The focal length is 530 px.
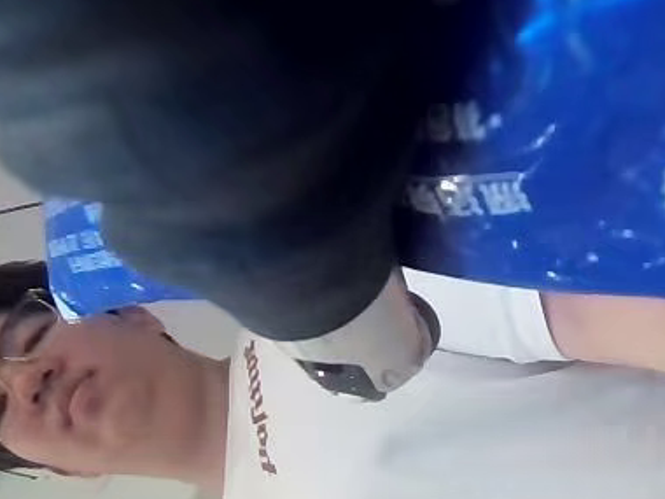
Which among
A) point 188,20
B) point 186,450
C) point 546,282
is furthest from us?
point 186,450

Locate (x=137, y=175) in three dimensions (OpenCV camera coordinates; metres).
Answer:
(-0.023, -0.008, 0.067)

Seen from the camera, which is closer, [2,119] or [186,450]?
[2,119]

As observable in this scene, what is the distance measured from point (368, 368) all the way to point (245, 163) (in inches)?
1.85

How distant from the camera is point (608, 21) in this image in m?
0.064

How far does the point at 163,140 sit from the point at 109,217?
0.017 m

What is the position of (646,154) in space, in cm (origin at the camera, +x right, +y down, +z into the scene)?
(4.1, -1.2, 6.6)

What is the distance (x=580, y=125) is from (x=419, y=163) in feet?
0.079

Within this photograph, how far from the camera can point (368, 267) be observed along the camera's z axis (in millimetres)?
84

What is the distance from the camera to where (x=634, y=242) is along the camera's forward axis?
0.231 ft

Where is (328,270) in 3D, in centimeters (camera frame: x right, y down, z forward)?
(-0.1, 0.3, 7.9)

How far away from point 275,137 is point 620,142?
44 mm

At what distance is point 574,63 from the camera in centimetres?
6.7

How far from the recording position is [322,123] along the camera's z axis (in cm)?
6.6

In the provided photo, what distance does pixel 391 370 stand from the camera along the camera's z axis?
97 mm

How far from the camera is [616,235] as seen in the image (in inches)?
2.84

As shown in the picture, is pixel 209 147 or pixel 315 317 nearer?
pixel 209 147

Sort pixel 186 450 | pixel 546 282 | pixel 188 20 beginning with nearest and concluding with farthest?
pixel 188 20 < pixel 546 282 < pixel 186 450

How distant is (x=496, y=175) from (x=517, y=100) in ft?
0.038

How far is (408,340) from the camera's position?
0.095 meters

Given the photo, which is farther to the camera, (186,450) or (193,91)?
(186,450)

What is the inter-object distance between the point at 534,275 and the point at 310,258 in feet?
0.120

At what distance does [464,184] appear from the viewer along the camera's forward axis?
0.083m
